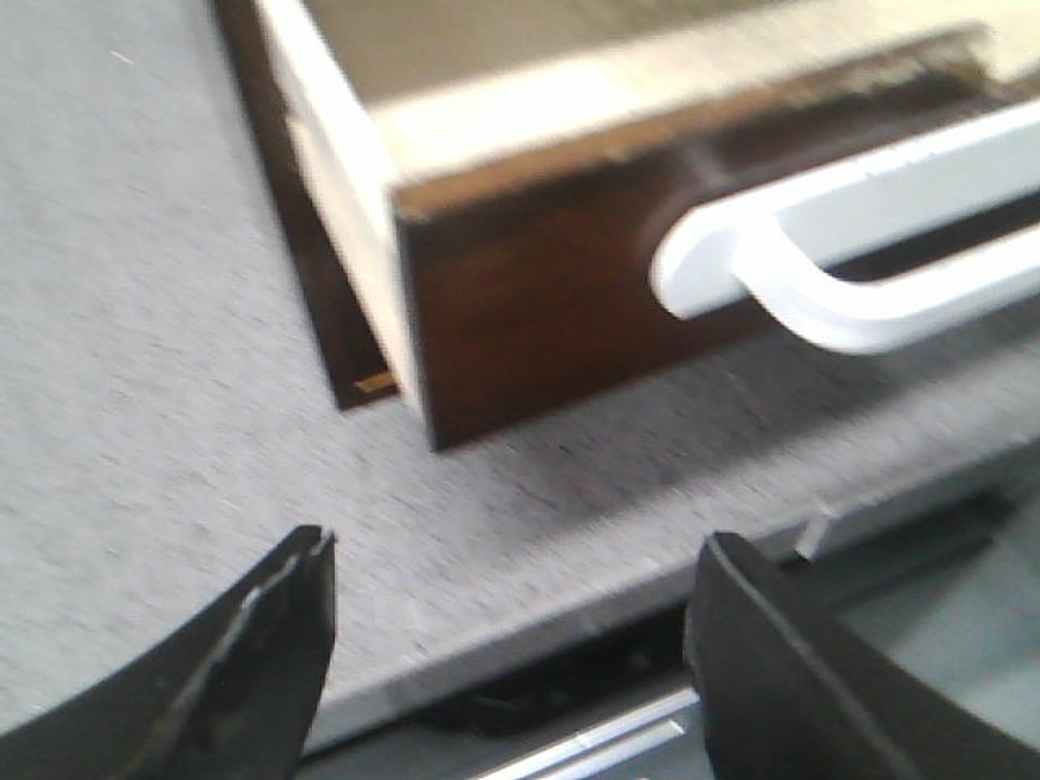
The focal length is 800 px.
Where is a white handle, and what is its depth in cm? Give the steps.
Pixel: (759, 242)
Endpoints: (837, 164), (894, 347)
Span in pixels = √((894 − 837)² + (347 − 164)²) = 192 px
True span ≈ 4.2 cm
Depth = focal length × true span / span in pixels = 800 × 4.2 / 192 = 17.5 cm
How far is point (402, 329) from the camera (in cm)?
17.4
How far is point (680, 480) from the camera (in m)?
0.324
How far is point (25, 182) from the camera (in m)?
0.446
